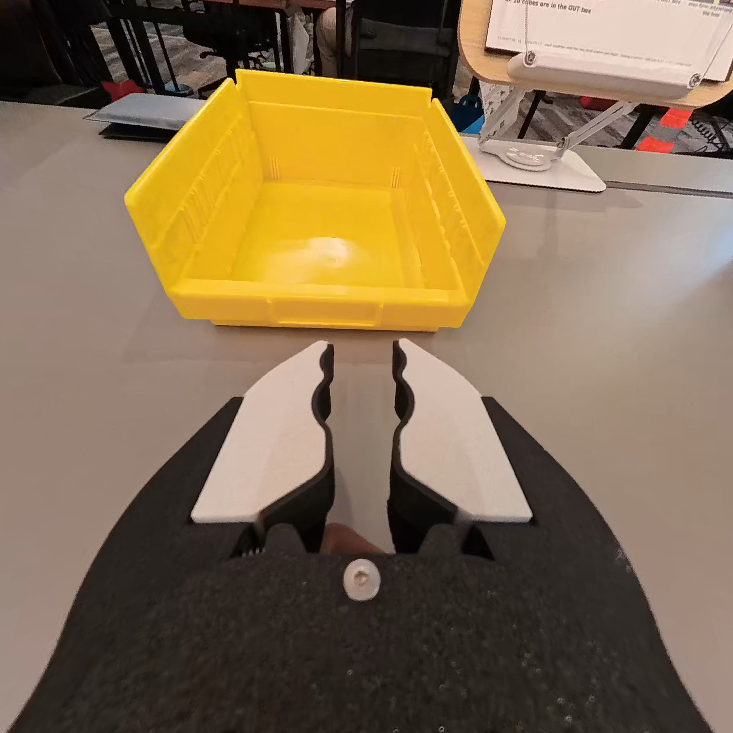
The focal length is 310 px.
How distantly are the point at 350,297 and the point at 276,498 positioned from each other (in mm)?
161

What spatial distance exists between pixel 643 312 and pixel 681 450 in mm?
151

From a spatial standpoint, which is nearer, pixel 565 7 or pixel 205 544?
pixel 205 544

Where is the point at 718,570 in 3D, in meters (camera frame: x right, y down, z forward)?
(0.198, 0.115, 0.172)

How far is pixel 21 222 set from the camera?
0.308m

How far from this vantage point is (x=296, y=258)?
12.13 inches

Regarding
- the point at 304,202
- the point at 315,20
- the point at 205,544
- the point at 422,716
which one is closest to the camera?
the point at 422,716

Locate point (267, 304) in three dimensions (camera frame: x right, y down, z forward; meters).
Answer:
(-0.067, -0.042, 0.208)

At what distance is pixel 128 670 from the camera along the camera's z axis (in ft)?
0.132

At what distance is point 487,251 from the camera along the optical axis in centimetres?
19.0

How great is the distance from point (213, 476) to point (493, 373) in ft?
0.724

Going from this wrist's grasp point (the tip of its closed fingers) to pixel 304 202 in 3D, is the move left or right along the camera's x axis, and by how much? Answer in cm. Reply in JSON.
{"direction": "left", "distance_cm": 7.4}

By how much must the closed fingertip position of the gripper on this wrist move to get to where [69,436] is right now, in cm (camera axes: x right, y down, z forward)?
(-18.0, 5.2, 4.5)

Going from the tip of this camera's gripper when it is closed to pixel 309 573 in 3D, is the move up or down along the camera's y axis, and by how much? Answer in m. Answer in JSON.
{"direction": "down", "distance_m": 0.043}

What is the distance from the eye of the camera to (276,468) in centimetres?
7.2

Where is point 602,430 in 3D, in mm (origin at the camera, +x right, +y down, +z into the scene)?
(169, 46, 221)

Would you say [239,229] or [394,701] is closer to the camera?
[394,701]

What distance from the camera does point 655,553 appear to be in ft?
0.575

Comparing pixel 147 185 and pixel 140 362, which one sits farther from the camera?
pixel 140 362

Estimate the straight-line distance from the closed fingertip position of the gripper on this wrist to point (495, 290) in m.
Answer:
0.218

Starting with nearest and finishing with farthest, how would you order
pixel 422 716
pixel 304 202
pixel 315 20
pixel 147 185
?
pixel 422 716 < pixel 147 185 < pixel 304 202 < pixel 315 20

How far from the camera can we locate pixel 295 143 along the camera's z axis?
14.58 inches

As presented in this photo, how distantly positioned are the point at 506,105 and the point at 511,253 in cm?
24.5

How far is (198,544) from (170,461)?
0.025 metres

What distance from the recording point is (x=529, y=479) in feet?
0.227

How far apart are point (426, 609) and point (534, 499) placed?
34 millimetres

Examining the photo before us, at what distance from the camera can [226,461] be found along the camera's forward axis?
7.3 cm
